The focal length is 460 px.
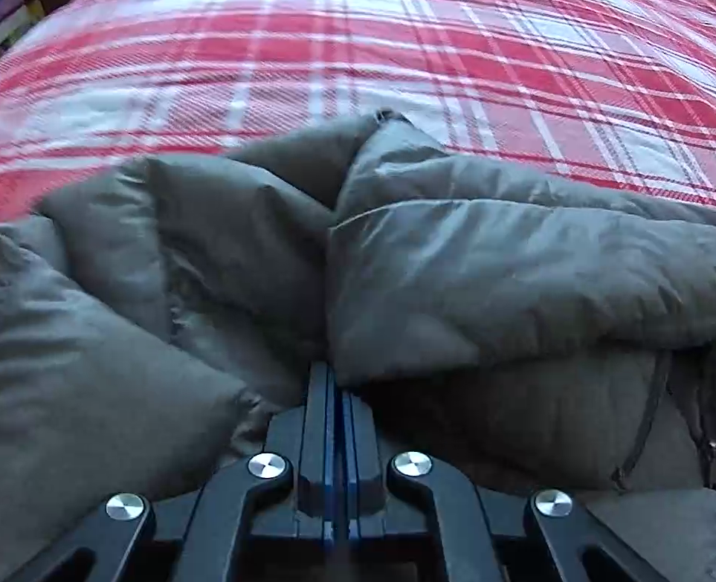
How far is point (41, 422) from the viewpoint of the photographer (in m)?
0.080

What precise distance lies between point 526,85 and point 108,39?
0.939ft

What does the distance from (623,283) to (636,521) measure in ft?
0.225

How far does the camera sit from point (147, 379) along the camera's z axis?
9.4 cm

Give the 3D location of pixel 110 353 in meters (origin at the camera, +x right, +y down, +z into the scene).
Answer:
(-0.056, 0.015, 0.093)

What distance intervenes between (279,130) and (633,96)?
0.847ft

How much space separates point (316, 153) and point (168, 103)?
11.3 centimetres

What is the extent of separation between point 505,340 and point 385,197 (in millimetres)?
52

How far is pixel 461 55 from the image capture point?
10.31 inches

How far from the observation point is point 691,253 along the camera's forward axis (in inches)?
4.24

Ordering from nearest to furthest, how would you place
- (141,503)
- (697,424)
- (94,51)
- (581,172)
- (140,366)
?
(141,503) → (140,366) → (697,424) → (581,172) → (94,51)

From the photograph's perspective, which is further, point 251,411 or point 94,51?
point 94,51

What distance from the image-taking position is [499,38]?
0.287 metres

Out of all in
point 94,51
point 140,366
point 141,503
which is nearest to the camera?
point 141,503

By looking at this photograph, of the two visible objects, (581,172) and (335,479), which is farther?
(581,172)

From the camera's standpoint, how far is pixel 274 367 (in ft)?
0.407

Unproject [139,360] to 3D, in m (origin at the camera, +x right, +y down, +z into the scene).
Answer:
(-0.049, 0.017, 0.095)

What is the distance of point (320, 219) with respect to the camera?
0.131 meters

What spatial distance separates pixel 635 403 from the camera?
0.344 ft

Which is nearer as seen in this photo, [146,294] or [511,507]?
[511,507]

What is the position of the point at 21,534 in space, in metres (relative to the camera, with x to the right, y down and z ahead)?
(-0.072, 0.056, 0.070)

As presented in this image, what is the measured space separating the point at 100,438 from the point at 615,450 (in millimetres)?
125

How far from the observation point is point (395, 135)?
14.5cm
